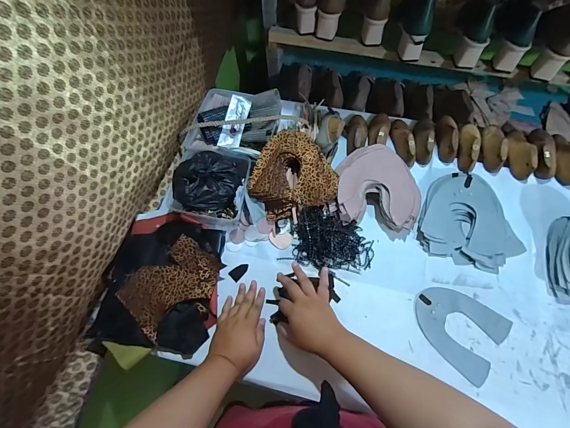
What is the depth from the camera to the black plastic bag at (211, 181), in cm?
64.8
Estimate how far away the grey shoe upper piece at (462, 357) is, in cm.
58.5
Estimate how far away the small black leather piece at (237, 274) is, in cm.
63.6
